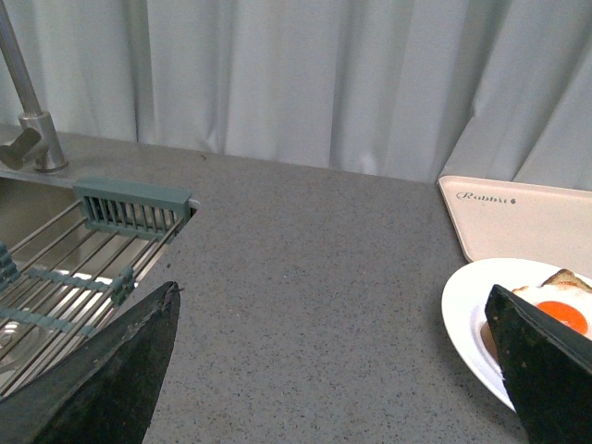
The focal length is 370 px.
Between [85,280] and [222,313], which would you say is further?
[85,280]

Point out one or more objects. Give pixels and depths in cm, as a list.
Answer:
- plate [462,315]: 37.4 cm
- faucet [28,120]: 58.6 cm
- grey-green rack [129,208]: 58.7 cm

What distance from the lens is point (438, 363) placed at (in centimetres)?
35.4

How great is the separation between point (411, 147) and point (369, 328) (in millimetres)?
384

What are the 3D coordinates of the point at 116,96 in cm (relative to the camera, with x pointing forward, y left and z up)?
(71.3, 35.0, 25.4)

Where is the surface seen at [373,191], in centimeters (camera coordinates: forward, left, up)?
(64.5, -13.5, 6.3)

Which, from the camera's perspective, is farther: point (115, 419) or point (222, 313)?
point (222, 313)

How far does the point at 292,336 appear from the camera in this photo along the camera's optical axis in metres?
0.370

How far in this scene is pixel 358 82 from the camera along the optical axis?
1.996 feet

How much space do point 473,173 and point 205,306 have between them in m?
0.534

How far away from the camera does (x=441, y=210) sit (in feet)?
1.975

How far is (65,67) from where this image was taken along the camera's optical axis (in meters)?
0.696

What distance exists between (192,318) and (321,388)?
0.151 meters

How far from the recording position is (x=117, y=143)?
0.762m

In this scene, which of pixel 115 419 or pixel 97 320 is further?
pixel 97 320

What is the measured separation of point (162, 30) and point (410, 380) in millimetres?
646

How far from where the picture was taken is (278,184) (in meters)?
0.647

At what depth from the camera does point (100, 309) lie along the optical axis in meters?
0.454
